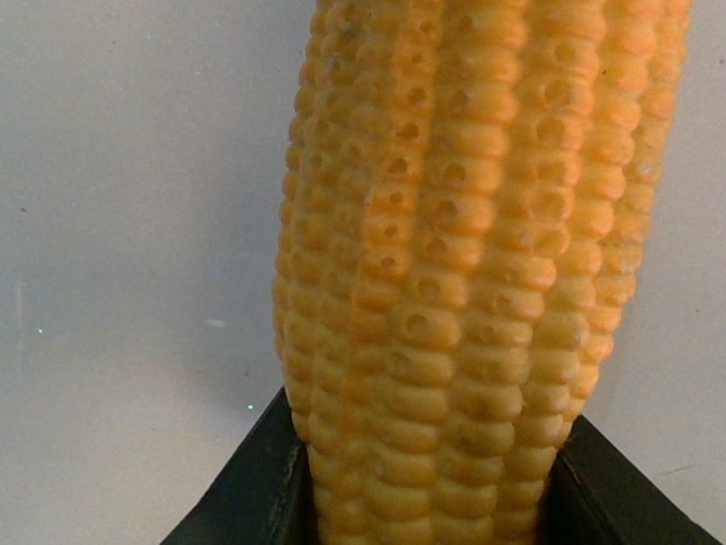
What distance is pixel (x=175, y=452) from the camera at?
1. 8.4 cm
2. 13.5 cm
2. 13.5 cm
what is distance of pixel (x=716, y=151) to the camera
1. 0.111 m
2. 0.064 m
1. 0.111 m
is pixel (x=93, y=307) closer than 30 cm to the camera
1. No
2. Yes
2. Yes
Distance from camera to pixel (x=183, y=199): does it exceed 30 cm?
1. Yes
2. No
2. No
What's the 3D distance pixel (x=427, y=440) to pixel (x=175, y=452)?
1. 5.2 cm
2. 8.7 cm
2. 8.7 cm
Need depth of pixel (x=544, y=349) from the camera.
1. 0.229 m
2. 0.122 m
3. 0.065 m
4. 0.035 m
3. 0.065 m
